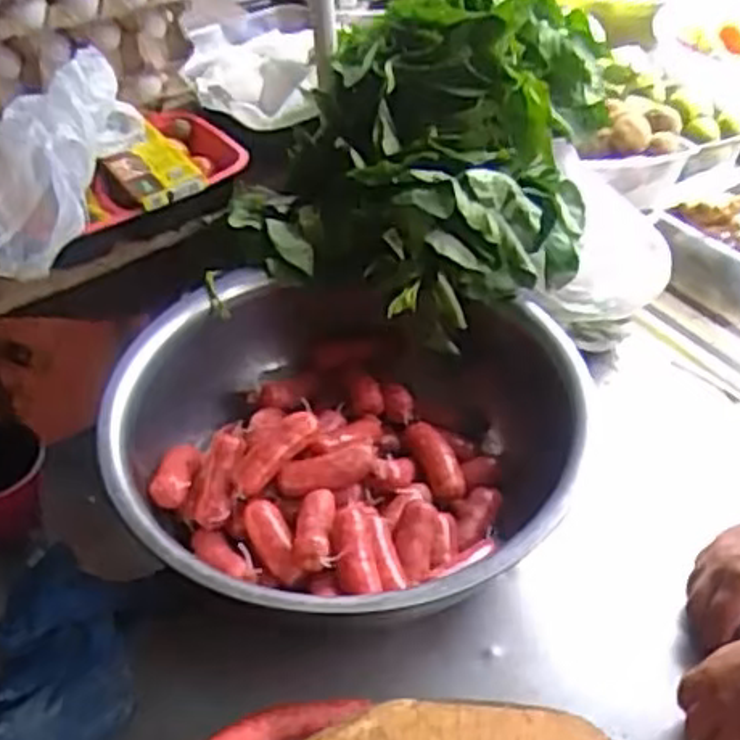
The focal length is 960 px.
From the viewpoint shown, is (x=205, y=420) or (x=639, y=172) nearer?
(x=205, y=420)

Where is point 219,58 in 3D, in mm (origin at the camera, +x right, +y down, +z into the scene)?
(-164, -341, 1084)

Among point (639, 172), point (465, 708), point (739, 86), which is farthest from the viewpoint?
point (739, 86)

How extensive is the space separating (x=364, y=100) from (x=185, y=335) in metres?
0.26

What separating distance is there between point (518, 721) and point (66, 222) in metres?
0.51

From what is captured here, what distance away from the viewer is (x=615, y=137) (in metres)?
1.10

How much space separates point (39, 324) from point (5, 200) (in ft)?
1.59

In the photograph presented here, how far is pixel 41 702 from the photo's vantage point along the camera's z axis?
0.68 m

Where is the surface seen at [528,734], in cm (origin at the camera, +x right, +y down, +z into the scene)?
(9.7, 22.3, 57.5)

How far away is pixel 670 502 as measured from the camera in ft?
2.95

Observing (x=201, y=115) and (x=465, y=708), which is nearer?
(x=465, y=708)

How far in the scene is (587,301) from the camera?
0.90 meters

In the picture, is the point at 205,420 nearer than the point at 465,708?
No

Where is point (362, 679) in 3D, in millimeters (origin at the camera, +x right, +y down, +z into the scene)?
(-5, 236, 726)

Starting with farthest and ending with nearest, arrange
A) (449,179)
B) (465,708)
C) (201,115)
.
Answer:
(201,115), (449,179), (465,708)

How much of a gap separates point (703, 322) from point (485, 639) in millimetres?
453

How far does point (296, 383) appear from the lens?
0.85 meters

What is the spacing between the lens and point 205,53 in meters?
1.09

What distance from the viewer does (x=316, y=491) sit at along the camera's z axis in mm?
745

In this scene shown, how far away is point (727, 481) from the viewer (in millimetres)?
880

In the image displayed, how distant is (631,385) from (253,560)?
419mm

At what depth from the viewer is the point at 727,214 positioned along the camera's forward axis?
1.01 meters

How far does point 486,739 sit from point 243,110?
2.101 feet
